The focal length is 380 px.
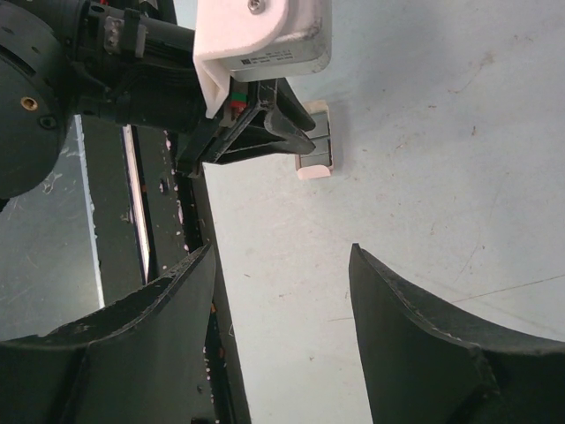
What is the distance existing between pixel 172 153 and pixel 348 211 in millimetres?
200

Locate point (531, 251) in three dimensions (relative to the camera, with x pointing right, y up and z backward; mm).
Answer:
(179, -28, -270)

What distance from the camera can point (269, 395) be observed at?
0.34 metres

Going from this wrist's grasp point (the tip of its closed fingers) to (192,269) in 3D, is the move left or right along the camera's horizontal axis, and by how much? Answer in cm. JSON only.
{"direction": "left", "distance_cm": 2.6}

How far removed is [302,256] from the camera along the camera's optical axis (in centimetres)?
33.8

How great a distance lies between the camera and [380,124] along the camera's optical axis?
319mm

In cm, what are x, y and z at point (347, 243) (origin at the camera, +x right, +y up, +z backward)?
(5.5, -2.7, -32.3)

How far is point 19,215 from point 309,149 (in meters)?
0.41

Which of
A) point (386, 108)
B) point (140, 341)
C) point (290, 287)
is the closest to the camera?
point (140, 341)

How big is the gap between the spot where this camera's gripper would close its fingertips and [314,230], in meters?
0.19

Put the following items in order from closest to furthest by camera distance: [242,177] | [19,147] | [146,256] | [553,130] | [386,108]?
[19,147] < [553,130] < [386,108] < [242,177] < [146,256]

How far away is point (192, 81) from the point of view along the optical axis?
0.19 meters

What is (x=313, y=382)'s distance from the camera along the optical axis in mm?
326

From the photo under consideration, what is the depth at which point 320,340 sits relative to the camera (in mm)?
326

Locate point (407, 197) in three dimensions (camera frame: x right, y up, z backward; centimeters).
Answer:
(10.1, 1.2, -30.7)

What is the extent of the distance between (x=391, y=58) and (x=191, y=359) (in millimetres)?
297

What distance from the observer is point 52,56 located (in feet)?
0.45

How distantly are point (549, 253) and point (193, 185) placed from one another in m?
0.32

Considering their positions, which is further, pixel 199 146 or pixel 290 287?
pixel 290 287

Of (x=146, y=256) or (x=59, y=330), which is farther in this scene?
(x=146, y=256)

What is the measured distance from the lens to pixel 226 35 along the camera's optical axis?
12.9 centimetres

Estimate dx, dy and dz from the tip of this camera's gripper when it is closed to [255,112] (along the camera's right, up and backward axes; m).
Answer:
(-0.013, 0.066, -0.038)

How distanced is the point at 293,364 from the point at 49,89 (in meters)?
0.29

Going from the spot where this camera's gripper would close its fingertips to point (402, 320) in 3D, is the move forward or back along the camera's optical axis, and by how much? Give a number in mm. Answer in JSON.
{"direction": "back", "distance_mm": 66}

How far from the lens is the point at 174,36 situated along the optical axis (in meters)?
0.19

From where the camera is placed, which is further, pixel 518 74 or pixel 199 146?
pixel 518 74

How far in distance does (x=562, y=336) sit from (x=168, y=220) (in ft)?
1.15
